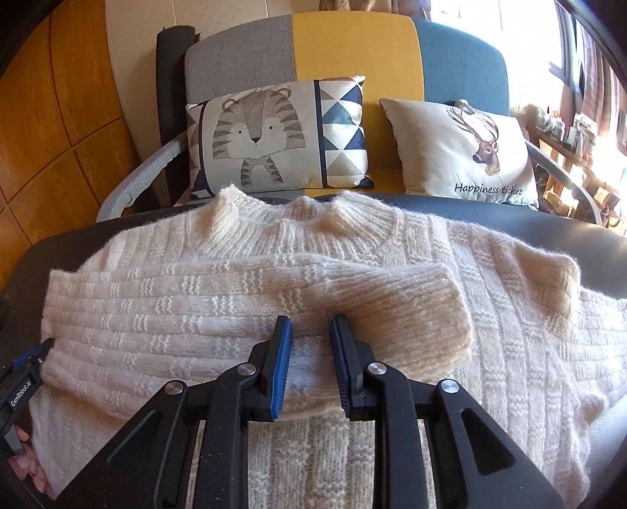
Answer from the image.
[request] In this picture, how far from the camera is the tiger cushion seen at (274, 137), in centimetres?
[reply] 55.2 centimetres
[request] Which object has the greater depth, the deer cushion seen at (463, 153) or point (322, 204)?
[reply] The deer cushion seen at (463, 153)
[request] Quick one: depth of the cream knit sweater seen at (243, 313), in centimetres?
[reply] 14.1 centimetres
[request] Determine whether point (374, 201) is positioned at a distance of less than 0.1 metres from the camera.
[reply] No
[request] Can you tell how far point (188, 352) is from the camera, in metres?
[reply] 0.126 metres
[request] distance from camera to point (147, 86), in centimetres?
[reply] 67.1 centimetres
